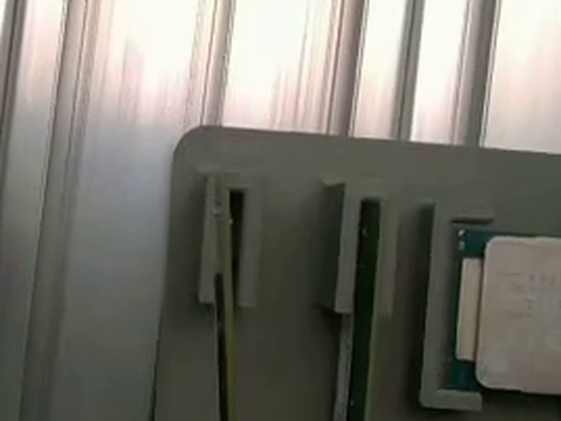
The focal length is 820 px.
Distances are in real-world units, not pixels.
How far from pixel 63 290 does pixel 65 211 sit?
0.077 feet

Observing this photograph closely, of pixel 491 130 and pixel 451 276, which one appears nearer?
pixel 451 276

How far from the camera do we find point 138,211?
9.45 inches

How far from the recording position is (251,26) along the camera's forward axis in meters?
0.247

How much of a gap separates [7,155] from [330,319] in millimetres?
106

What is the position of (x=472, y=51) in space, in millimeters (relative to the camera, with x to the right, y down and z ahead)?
(57, -48, 258)

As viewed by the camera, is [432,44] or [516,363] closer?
[516,363]

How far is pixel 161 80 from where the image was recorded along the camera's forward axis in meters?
0.243

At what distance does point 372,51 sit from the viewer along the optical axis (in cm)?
25.3

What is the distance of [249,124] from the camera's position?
246 mm

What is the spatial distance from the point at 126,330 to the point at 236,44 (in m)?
0.091

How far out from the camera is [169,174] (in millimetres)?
242

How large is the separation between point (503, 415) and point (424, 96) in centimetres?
9.7

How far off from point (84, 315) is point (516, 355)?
0.123 m

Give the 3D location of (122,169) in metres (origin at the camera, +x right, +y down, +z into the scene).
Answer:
(-0.047, -0.012, 0.240)

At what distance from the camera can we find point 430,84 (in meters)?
0.255

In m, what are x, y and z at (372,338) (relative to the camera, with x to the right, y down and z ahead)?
(0.023, 0.033, 0.215)

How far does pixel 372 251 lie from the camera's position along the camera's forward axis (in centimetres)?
21.9

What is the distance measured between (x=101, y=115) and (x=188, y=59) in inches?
1.22

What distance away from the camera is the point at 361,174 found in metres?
0.245
